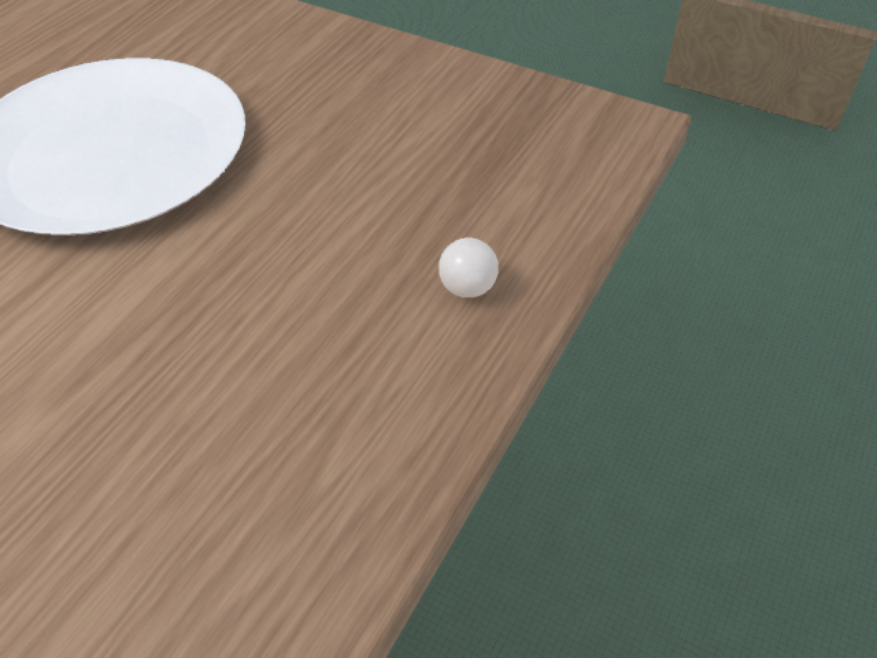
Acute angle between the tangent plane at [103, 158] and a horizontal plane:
0°
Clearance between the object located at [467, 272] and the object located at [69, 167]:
7.4 inches
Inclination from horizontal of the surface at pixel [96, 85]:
24°
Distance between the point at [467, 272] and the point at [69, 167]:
13.4 inches
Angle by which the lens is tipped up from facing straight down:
40°
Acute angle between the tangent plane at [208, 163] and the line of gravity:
70°
